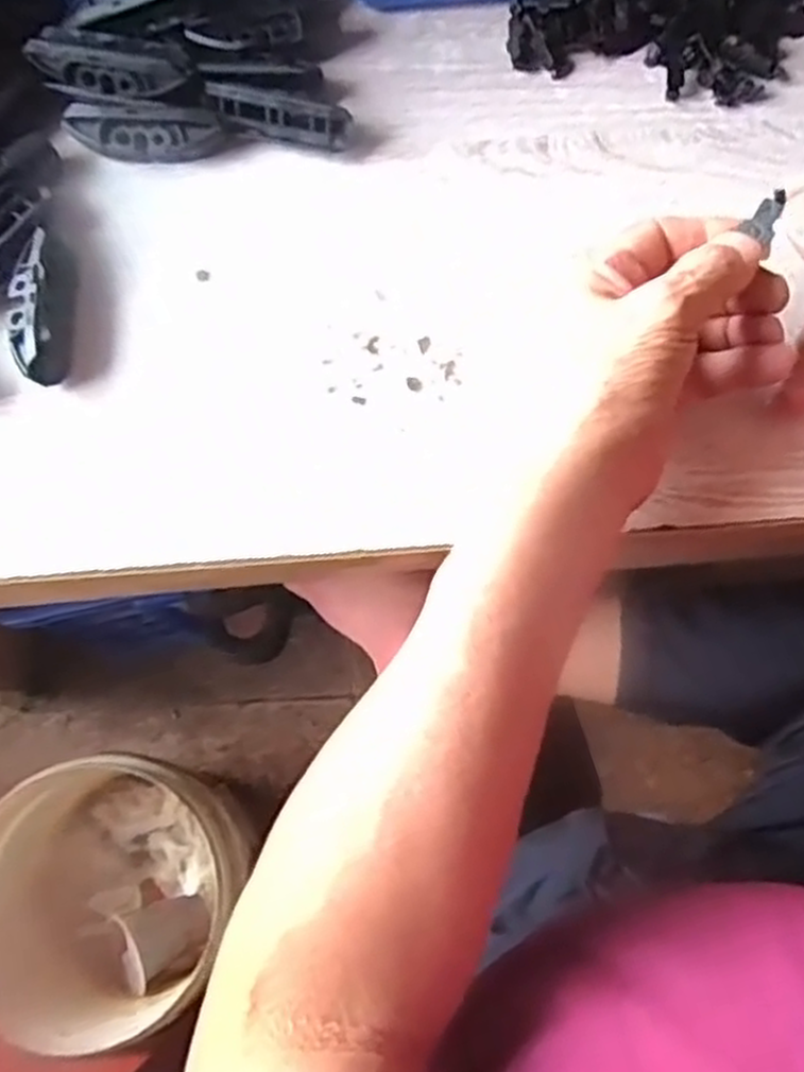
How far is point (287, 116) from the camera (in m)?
0.390
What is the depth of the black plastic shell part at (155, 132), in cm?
39.4
